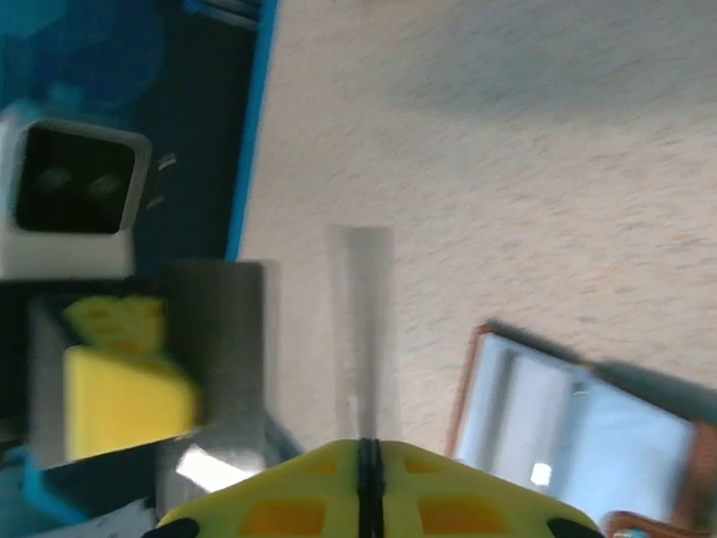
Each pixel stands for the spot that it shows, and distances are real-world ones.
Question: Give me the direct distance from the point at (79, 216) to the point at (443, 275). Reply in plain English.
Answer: Roughly 259 mm.

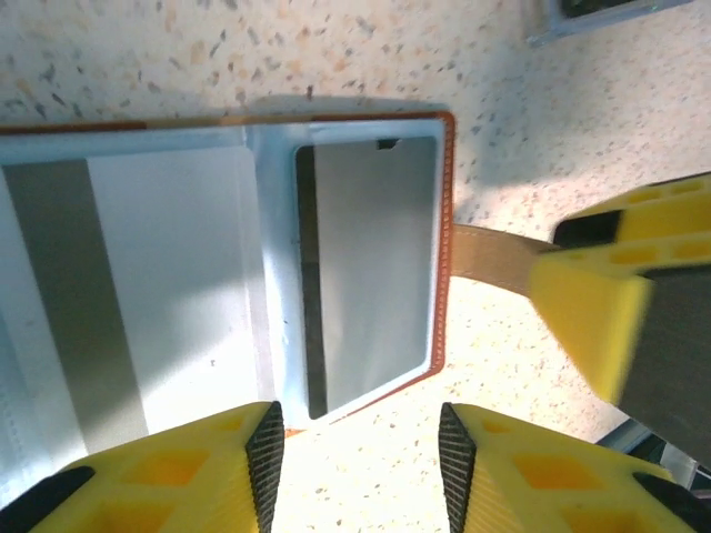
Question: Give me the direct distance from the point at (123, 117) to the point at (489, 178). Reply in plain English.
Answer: Roughly 132 mm.

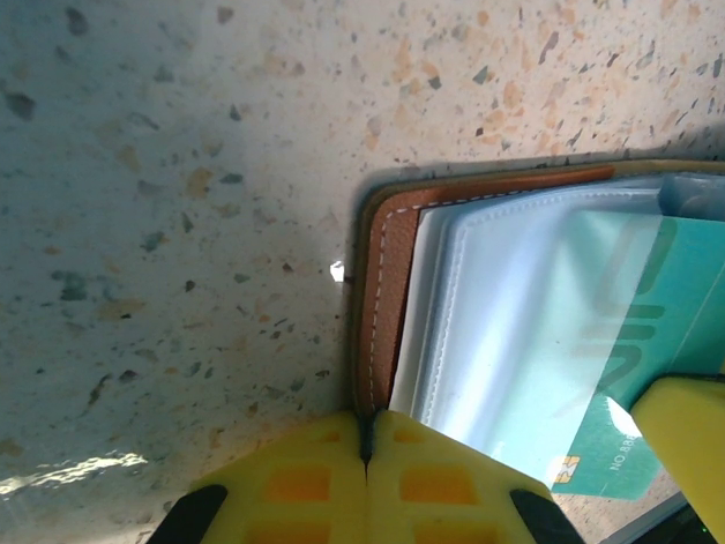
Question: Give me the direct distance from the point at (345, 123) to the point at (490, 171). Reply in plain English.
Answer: Roughly 30 mm.

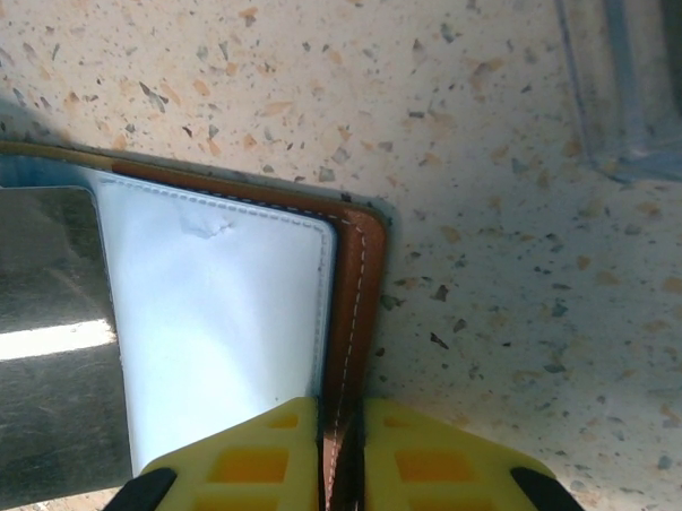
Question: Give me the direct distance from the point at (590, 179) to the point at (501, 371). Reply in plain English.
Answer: Roughly 38 mm.

